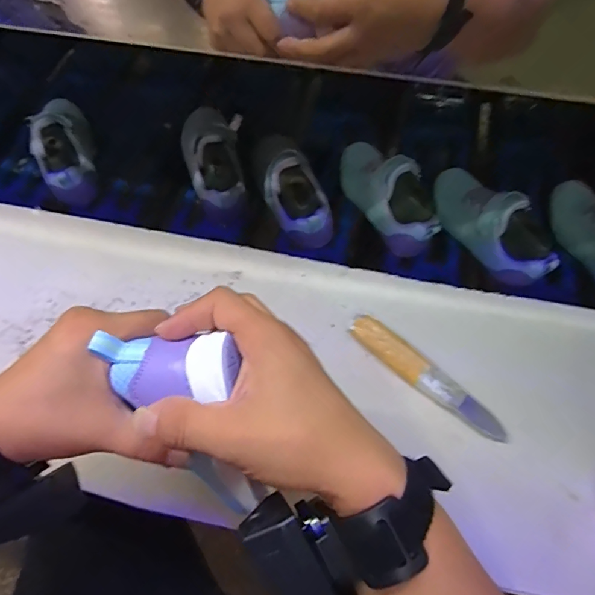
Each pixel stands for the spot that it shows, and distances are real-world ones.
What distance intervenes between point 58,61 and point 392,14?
66.7 centimetres

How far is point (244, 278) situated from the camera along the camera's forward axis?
48.5 centimetres

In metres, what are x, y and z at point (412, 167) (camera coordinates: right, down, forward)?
(0.138, -0.157, 0.538)

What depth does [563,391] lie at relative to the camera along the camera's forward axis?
40.2 cm

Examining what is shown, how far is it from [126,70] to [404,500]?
2.913 feet

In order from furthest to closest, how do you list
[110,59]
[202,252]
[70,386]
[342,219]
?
[110,59], [342,219], [202,252], [70,386]

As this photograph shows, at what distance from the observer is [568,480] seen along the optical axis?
37.3 cm

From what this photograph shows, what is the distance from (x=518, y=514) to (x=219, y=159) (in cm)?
48.1

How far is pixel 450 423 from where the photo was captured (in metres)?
0.400

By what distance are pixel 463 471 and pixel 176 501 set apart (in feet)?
0.817

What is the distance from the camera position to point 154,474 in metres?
0.386

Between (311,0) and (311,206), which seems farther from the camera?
(311,206)

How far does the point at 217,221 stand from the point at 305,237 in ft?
0.418

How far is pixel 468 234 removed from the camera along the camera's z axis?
552 millimetres

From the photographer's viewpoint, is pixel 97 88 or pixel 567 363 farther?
pixel 97 88

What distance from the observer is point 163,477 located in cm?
38.7

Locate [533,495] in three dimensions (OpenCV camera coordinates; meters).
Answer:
(0.198, 0.166, 0.375)

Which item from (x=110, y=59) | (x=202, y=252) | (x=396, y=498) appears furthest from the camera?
(x=110, y=59)

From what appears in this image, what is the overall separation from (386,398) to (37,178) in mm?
579

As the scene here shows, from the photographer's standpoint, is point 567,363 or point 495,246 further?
point 495,246

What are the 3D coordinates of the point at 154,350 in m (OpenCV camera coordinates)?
(-0.084, 0.031, 0.262)

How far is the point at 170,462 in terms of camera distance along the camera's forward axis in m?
0.265

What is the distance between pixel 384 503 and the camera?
21.3 cm
